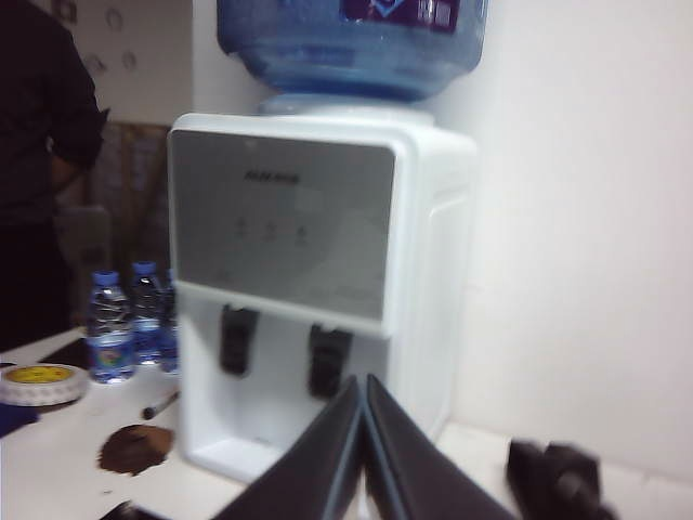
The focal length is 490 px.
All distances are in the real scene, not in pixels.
> Distance, point <512, 108> to point <667, 497>?
Point <512, 108> and point <667, 497> sit about 46.8 cm from each other.
> In three-dimensional space, how far apart are point <381, 28> and point <387, 376>?
Straight-line distance, point <381, 28> to point <387, 376>: 28.9 cm.
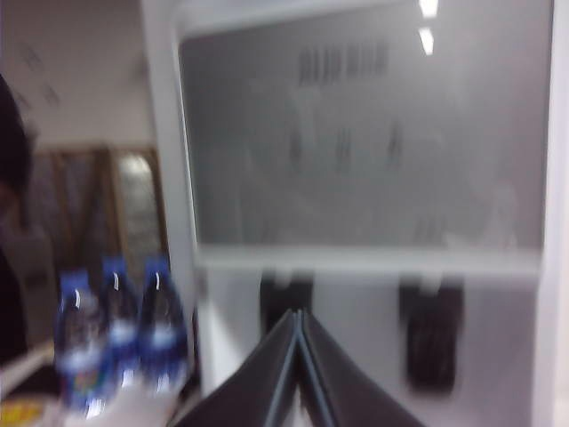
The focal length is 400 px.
> Distance, point <261, 378> to the dispenser near <356, 141>?
Point <261, 378> and the dispenser near <356, 141> sit about 19.2 cm from each other.
> In three-dimensional space, how far apart are point <355, 295> and point <30, 208>?
Straight-line distance, point <355, 295> to point <30, 208>: 203.5 cm.
